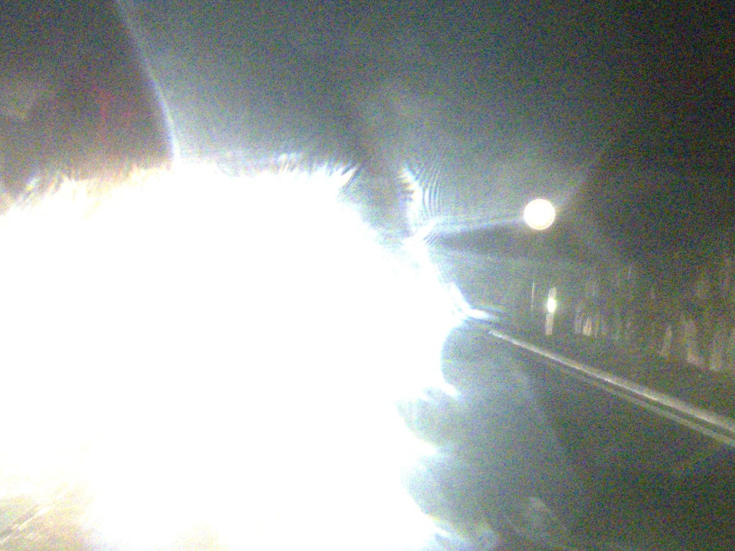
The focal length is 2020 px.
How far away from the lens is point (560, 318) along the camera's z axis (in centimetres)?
4031

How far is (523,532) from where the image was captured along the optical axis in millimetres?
11629

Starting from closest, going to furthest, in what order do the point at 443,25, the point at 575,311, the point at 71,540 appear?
the point at 71,540, the point at 575,311, the point at 443,25

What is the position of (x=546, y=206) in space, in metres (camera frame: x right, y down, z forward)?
(3.57, -1.37, 40.35)

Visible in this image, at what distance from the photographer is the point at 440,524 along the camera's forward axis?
39.9 feet

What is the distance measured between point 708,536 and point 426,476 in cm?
325

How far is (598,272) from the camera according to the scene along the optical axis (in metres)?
40.3

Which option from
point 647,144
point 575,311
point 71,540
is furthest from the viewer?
point 647,144

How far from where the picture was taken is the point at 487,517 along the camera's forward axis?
488 inches

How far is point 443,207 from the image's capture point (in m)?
40.4

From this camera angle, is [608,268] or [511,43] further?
[608,268]

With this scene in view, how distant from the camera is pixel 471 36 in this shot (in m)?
40.1

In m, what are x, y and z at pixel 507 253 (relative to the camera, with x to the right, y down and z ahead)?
(2.80, -0.44, 40.39)

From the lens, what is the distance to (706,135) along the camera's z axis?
42.2 meters

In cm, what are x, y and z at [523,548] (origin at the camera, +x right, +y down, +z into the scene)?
(86, 150, 1114)

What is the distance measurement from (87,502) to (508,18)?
28631 mm

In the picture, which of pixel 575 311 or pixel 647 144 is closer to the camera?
pixel 575 311

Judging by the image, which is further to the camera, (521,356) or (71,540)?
(521,356)

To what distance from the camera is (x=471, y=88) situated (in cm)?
4024

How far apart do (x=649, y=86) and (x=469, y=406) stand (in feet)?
37.5

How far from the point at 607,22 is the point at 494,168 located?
16432 millimetres

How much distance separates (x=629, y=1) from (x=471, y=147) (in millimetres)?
12052

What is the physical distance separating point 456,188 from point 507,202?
106cm
